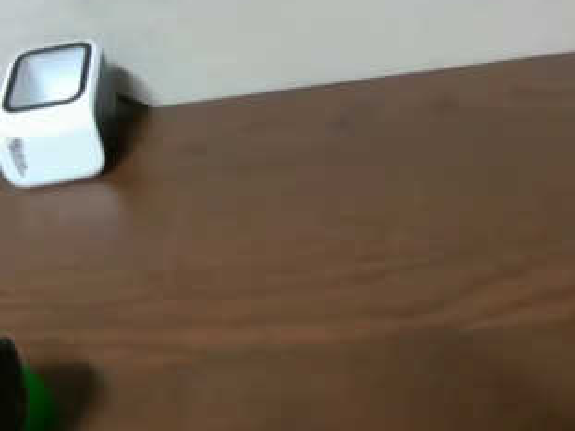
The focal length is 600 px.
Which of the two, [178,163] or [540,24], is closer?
[178,163]

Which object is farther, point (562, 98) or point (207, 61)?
point (207, 61)

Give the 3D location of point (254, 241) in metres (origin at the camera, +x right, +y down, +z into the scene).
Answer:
(-0.021, 0.017, 0.405)

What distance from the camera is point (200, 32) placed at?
57.3 centimetres

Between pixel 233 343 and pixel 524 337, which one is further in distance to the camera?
pixel 233 343

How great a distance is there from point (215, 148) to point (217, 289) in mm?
183

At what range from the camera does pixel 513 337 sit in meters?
0.299

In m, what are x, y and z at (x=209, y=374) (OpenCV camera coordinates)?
(-0.039, 0.082, 0.320)

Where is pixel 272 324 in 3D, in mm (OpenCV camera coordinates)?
(-8, 60, 339)

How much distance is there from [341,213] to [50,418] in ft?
0.691

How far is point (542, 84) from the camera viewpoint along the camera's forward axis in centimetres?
51.2

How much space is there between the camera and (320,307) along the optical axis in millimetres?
343

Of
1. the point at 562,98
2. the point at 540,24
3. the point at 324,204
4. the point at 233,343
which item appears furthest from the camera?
the point at 540,24

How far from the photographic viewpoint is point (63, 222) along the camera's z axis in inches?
18.40

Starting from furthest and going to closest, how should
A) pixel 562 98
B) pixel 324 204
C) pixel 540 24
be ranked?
pixel 540 24 → pixel 562 98 → pixel 324 204

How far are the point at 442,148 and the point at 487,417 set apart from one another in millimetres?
237

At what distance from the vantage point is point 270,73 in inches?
23.33

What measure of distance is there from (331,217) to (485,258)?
0.108 metres

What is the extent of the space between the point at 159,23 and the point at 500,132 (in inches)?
13.03

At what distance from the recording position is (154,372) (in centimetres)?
32.7

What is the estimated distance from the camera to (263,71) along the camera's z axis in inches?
23.30

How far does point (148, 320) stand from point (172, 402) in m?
0.065

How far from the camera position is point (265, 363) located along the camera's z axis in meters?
0.318
